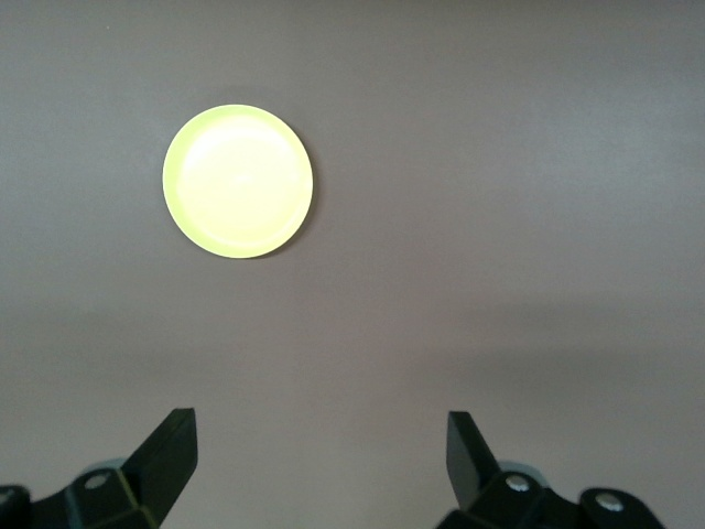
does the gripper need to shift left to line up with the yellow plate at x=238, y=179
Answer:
Yes
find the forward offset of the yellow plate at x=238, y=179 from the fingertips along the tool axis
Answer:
About 38.8 cm
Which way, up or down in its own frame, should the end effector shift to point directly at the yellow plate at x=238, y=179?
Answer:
Up
